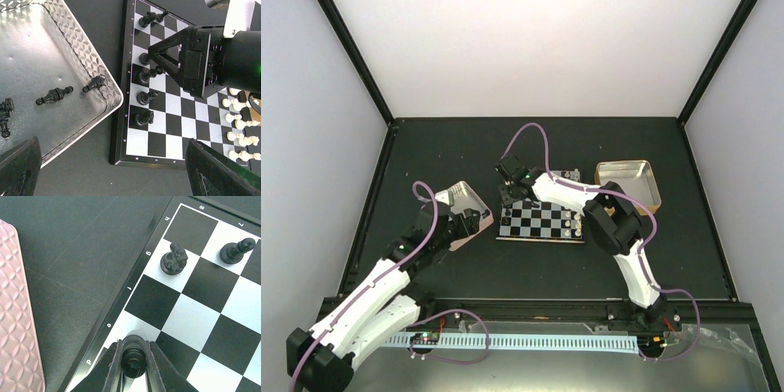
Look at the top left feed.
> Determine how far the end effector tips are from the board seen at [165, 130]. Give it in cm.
19.2 centimeters.
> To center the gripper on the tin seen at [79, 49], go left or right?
Left.
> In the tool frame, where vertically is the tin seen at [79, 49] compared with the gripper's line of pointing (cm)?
Up: 1.1 centimeters.
